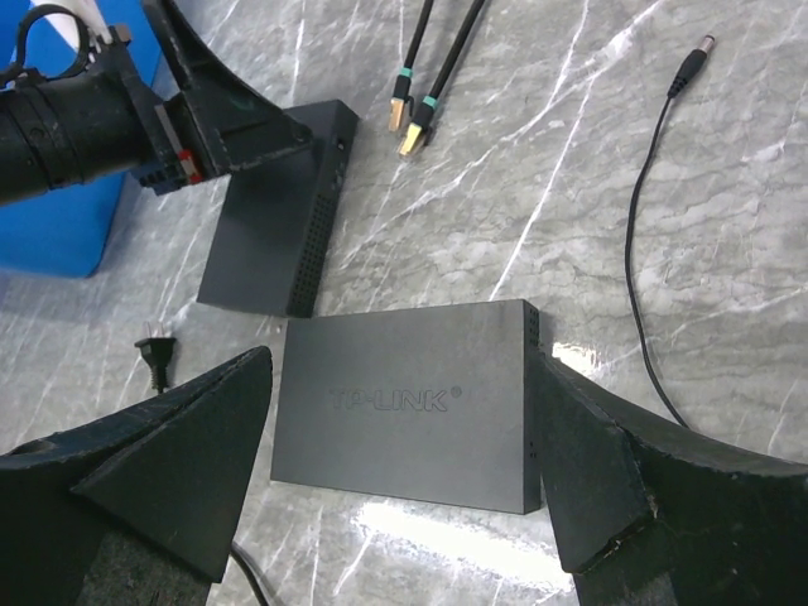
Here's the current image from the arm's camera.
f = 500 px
**Question:** To check whether a tray fits between them, you run a ruler from the flat black box marked TP-LINK located at (404, 412) toward the barrel plug located at (693, 57). Which way in the picture does it point, left or right?
**Answer:** Right

**Question:** Sliding a ruler held flat across the picture from its bottom edge upward, which of the barrel plug located at (693, 57) or the flat black box marked TP-LINK located at (404, 412) does the ruler reach first?
**Answer:** The flat black box marked TP-LINK

**Question:** A mislabeled point sits on the flat black box marked TP-LINK located at (404, 412) although it was supposed to mark the barrel plug located at (693, 57). Is the mistake an offset to the left or right?
**Answer:** Left

